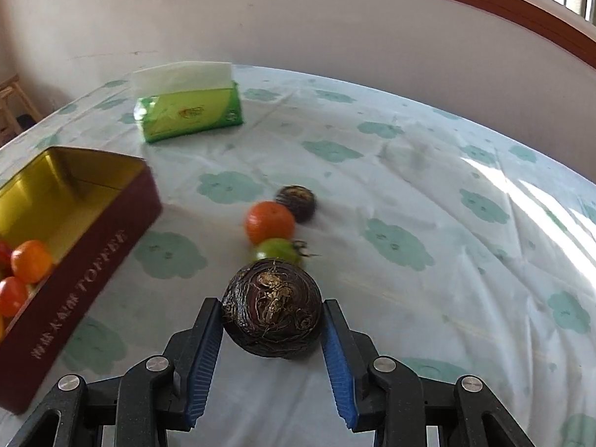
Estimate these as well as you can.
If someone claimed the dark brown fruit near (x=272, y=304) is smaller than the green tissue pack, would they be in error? no
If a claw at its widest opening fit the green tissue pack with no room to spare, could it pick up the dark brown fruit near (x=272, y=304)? yes
